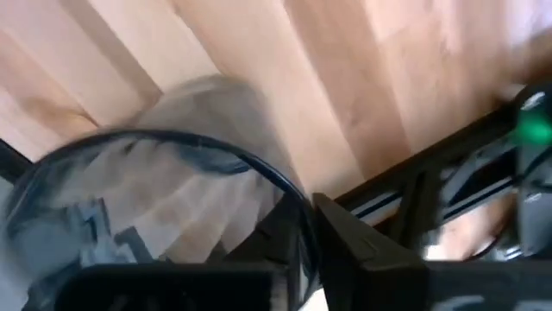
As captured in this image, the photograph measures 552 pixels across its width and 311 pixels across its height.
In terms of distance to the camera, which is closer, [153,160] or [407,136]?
[153,160]

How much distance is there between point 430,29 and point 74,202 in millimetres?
254

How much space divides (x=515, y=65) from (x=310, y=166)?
6.51 inches

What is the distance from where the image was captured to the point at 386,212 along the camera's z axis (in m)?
0.225

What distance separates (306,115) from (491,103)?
5.82 inches

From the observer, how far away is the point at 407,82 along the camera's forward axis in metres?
0.192

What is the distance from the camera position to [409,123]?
210mm

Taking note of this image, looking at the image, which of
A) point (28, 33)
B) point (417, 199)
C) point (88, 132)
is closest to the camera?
point (28, 33)

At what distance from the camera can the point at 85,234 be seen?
0.185 metres

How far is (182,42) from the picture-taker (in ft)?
0.508

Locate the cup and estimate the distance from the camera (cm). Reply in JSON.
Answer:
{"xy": [155, 216], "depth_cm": 19.7}

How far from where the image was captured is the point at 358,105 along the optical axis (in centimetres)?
19.5

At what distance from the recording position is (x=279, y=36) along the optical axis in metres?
0.162

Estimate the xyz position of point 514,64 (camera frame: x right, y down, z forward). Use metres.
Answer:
(0.169, -0.067, 0.201)

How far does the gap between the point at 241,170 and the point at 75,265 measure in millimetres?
126

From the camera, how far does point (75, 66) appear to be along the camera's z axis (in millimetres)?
151

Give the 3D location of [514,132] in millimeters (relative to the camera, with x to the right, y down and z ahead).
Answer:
(171, -17, 204)

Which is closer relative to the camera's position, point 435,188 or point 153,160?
point 153,160
